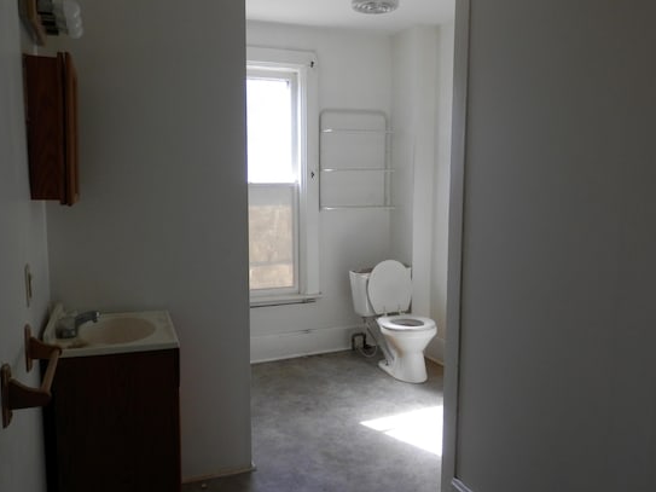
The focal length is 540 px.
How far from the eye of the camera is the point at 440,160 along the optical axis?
4118 millimetres

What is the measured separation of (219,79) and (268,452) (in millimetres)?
1848

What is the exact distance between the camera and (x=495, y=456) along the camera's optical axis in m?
1.98

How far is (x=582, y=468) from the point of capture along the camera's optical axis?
162 centimetres

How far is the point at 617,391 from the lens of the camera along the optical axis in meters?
1.51

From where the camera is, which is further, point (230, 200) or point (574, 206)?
point (230, 200)

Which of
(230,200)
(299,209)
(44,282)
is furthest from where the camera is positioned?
(299,209)

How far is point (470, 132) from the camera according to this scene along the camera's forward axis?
2.05m

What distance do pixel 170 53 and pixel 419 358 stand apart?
8.41 ft

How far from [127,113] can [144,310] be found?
848mm

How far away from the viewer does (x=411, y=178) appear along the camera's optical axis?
4165 mm

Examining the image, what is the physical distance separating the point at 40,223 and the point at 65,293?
0.38m

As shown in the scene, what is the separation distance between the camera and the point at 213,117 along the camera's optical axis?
2.37 meters

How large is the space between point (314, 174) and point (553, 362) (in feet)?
9.05

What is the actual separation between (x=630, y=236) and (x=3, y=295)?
157cm

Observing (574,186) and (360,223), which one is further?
(360,223)

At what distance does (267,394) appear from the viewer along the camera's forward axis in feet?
11.6

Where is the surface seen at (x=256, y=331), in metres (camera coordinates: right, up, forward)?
(-0.55, -0.66, 4.14)

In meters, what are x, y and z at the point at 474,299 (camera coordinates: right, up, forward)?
(0.56, -0.20, 2.07)

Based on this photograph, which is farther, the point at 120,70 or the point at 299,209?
the point at 299,209

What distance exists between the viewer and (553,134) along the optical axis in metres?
1.68

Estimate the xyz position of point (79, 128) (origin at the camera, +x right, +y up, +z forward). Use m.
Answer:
(-1.01, 0.48, 2.17)

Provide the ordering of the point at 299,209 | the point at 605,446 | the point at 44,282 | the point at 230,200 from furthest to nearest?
the point at 299,209
the point at 230,200
the point at 44,282
the point at 605,446
